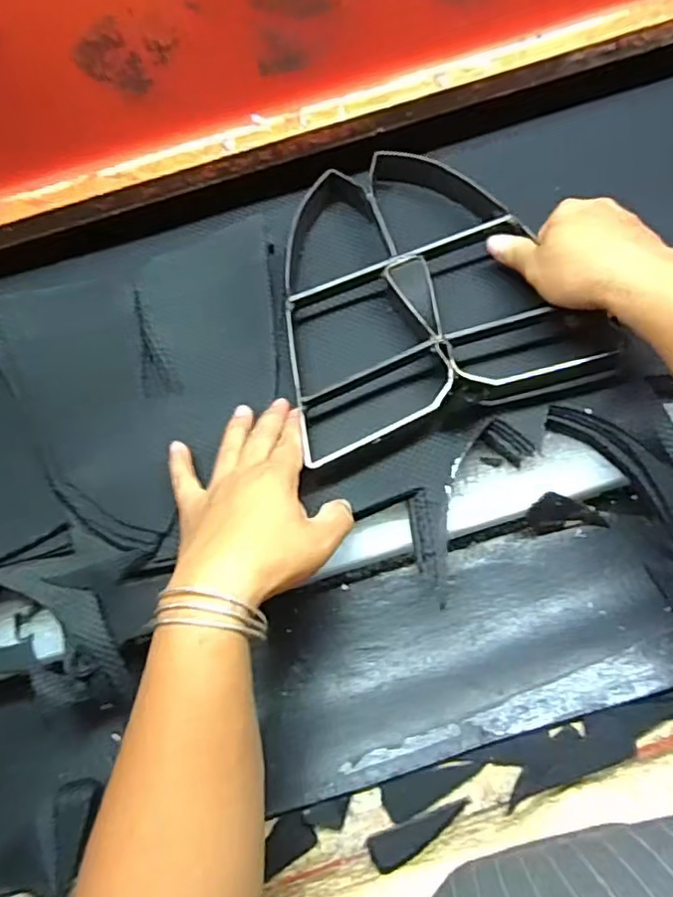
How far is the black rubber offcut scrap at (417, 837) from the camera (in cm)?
39.6
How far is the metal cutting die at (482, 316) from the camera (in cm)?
48.5
